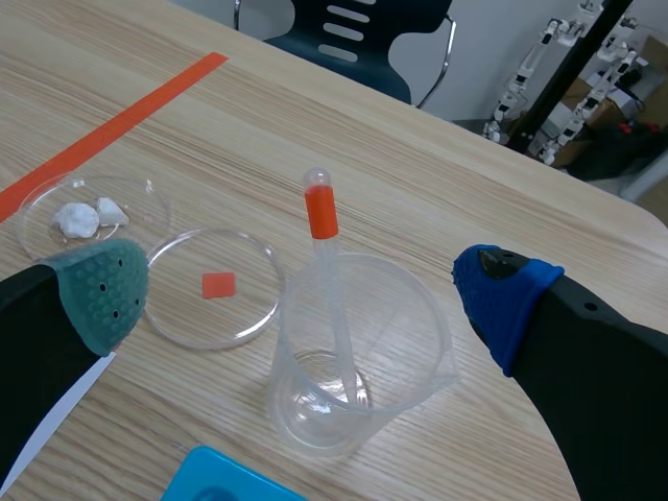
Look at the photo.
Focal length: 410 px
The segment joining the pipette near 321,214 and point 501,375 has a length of 20 cm.
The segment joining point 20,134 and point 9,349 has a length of 32 cm.
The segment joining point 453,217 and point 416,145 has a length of 10 cm.
